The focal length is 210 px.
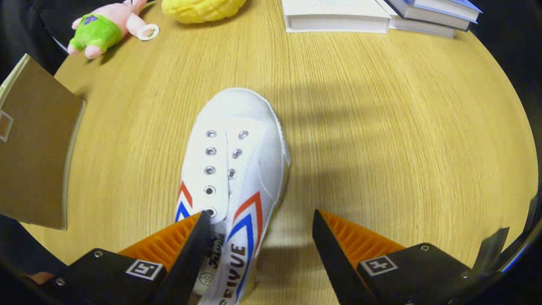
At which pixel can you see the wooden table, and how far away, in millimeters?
[391,145], 193 millimeters

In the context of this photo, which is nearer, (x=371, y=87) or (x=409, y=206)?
(x=409, y=206)

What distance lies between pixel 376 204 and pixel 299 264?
9.2 cm

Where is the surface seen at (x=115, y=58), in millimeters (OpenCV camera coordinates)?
(-320, -209, 313)

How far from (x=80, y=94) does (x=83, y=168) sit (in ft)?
0.687

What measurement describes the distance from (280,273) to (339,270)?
9.8 centimetres

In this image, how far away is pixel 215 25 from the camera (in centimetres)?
29.0

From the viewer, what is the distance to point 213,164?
171 millimetres

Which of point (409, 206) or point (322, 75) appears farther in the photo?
point (322, 75)

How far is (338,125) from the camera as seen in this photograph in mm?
207

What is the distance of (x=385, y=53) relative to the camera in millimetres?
231

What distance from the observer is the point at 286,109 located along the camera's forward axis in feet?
0.722

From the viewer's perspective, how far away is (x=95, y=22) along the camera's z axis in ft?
0.804

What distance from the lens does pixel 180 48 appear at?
0.280 meters

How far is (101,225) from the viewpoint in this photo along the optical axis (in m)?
0.204

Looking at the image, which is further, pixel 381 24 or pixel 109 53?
pixel 109 53

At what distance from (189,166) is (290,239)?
115 mm

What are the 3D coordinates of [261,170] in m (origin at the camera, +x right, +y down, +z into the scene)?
(-0.007, 0.016, 0.164)
